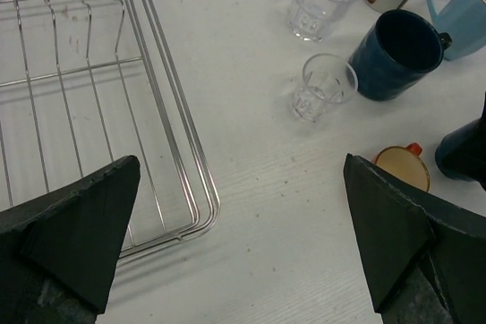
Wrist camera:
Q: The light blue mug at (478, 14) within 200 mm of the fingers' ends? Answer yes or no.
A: no
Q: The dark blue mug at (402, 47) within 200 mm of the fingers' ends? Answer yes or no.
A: no
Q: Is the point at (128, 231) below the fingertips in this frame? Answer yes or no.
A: yes
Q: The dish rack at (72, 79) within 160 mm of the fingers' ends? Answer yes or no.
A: no
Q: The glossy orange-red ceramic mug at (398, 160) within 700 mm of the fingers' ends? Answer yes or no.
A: yes
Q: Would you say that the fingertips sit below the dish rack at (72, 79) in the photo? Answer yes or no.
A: yes
